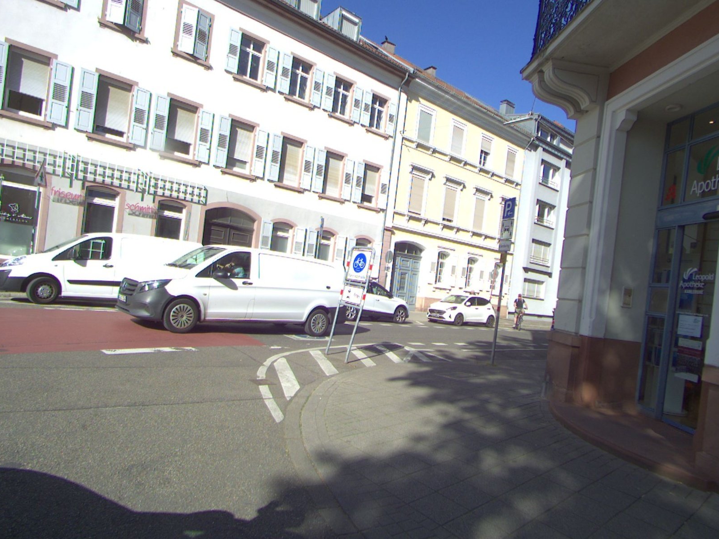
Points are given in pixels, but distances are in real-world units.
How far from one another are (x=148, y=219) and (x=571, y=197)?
14880mm

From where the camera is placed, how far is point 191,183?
1720 centimetres

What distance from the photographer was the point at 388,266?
23829 mm

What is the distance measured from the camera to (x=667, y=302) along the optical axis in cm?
535

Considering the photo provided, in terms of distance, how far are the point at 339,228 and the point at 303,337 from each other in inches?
456

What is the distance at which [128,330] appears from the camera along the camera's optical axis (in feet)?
26.6

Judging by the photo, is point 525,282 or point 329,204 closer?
point 329,204

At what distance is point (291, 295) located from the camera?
10.3m

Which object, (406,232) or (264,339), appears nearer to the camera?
(264,339)

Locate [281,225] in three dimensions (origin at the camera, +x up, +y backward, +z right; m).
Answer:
(1.91, -19.99, -3.52)

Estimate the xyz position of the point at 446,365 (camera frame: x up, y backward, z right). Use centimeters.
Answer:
(-182, -869, 172)

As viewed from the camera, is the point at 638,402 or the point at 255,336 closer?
the point at 638,402

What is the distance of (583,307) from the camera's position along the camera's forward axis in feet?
18.3

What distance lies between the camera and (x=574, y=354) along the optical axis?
552 cm

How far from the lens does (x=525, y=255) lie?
31425 mm

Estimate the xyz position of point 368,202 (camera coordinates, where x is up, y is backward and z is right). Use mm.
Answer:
(3343, -23294, 452)

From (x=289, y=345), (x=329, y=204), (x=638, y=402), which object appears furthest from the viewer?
(x=329, y=204)

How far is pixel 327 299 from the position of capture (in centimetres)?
1109

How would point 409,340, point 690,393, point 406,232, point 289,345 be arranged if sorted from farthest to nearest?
point 406,232, point 409,340, point 289,345, point 690,393

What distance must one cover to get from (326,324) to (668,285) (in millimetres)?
7547

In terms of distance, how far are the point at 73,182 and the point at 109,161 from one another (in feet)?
4.47

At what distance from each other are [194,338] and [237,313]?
1213mm

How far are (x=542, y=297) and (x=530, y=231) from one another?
5364 mm
